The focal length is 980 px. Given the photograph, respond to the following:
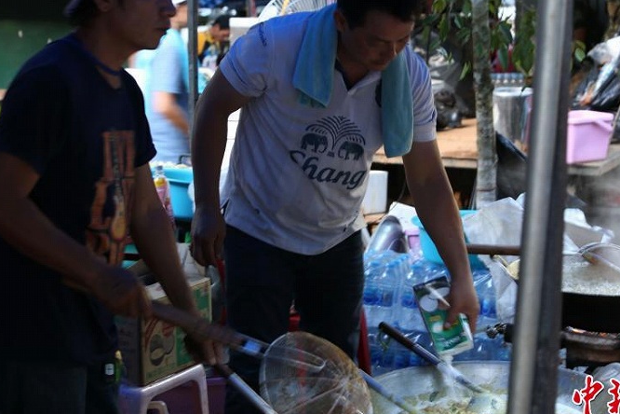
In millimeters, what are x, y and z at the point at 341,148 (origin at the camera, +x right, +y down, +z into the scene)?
(92, -172, 2889)

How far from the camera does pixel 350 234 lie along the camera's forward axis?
10.1 feet

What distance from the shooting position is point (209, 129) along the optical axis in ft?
9.57

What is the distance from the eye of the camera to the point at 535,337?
1.40 m

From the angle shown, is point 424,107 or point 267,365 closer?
point 267,365

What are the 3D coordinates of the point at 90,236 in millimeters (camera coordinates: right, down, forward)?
(-501, 67, 2251)

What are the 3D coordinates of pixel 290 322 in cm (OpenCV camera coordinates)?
(-8, 48, 412)

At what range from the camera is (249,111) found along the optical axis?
295 cm

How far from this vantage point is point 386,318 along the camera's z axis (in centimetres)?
468

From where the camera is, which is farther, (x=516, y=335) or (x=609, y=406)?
(x=609, y=406)

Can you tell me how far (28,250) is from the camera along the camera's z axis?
209 centimetres

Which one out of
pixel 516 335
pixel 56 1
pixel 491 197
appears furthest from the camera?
pixel 56 1

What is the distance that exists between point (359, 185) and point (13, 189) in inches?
47.7

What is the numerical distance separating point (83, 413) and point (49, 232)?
48 cm

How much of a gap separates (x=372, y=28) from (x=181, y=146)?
9.98ft

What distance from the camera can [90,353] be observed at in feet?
7.42

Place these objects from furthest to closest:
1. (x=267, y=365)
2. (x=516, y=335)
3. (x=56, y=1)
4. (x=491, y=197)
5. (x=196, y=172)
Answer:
(x=56, y=1)
(x=491, y=197)
(x=196, y=172)
(x=267, y=365)
(x=516, y=335)

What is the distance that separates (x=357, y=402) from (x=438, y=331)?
713 mm

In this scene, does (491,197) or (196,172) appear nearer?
(196,172)

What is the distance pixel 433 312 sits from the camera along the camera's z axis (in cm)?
323

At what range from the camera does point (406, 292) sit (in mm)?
4670

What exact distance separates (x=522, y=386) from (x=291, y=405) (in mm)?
1274

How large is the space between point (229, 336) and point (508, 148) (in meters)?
4.39
